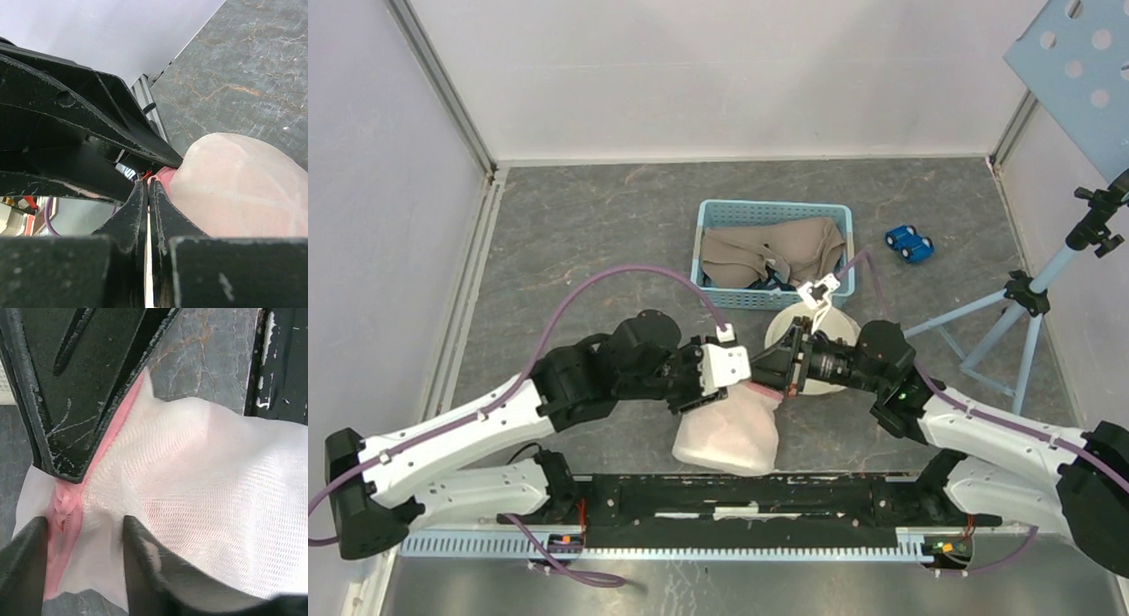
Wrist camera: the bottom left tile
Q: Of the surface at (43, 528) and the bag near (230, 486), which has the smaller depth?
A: The surface at (43, 528)
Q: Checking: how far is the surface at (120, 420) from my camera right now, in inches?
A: 6.1 inches
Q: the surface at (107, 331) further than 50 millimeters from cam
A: Yes
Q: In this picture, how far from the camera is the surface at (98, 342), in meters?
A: 0.110 meters
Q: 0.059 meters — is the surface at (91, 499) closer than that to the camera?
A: No
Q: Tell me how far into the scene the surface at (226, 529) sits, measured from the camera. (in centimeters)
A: 15.5 centimeters
